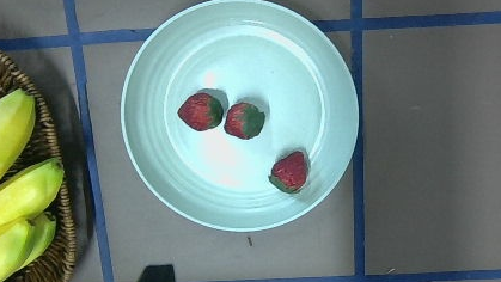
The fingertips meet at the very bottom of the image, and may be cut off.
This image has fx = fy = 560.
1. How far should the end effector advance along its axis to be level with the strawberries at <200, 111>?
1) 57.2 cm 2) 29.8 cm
2)
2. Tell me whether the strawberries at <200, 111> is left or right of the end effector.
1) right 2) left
2)
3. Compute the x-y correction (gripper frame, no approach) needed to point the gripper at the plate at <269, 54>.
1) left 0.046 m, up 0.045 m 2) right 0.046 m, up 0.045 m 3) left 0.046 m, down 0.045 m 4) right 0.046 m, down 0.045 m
1)
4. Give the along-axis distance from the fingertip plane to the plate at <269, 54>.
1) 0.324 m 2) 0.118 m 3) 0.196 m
1)
